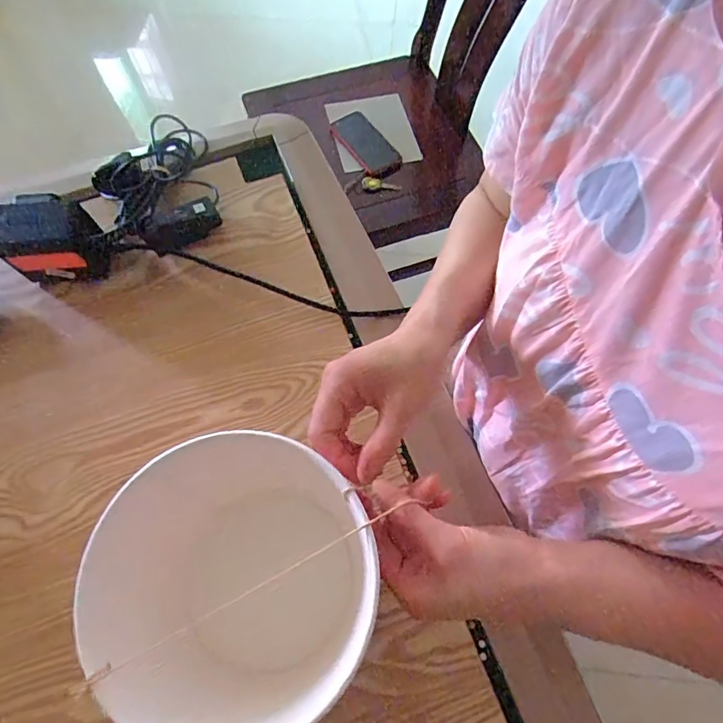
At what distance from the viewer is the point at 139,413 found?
17.51 inches

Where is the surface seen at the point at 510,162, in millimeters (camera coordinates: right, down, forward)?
(105, -141, 342)

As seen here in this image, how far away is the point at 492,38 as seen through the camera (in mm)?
921

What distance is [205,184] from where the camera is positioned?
52.0 cm

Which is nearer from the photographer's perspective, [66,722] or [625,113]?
[625,113]

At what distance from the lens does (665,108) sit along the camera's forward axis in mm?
234

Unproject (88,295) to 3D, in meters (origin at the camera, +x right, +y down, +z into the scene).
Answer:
(-0.276, -0.067, 0.491)

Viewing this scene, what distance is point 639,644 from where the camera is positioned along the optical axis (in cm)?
30.0

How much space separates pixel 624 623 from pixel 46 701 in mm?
409

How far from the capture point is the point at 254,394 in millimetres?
448

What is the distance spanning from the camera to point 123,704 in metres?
0.250

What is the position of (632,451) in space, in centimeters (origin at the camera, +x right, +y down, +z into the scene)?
(16.3, 5.4, 29.5)

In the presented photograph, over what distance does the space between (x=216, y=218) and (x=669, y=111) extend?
0.412m

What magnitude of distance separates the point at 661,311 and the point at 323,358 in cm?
28.3

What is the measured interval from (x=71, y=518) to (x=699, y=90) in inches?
20.06

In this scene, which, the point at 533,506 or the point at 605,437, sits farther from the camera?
the point at 533,506

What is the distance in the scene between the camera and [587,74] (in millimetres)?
261

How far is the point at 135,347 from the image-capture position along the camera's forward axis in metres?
0.469

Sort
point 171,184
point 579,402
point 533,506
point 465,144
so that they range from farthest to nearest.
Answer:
point 465,144 → point 171,184 → point 533,506 → point 579,402

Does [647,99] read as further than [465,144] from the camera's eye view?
No

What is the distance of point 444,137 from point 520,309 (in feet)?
2.628

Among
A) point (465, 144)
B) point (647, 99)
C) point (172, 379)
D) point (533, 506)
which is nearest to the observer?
point (647, 99)

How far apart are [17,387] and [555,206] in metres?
0.486
